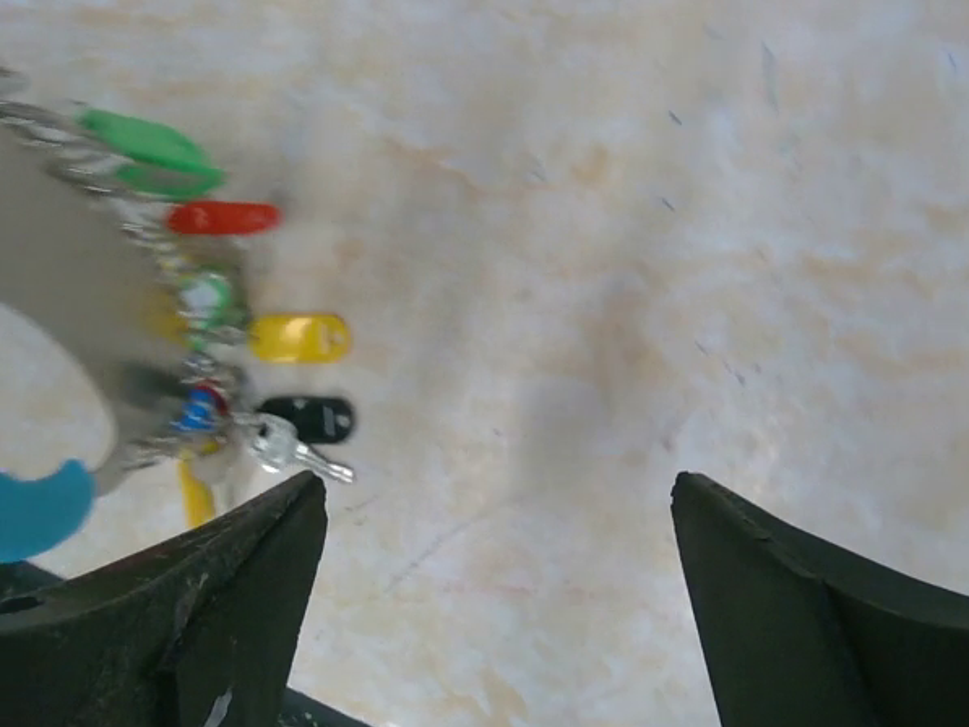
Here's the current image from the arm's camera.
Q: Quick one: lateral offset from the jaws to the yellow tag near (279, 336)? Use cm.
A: Just about 10.4 centimeters left.
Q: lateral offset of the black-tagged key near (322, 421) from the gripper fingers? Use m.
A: Approximately 0.087 meters left.
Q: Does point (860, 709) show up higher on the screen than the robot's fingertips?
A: No.
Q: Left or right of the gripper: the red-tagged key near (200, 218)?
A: Left!
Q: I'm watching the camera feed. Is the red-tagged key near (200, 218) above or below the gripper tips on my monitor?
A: In the camera image, the red-tagged key near (200, 218) is above the gripper tips.
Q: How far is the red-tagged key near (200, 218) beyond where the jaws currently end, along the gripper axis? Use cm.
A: About 13.6 centimeters, forward only.
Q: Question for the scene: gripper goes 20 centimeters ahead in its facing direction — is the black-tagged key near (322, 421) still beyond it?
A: no
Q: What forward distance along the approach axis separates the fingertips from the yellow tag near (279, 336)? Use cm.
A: I'd say 12.4 centimeters.
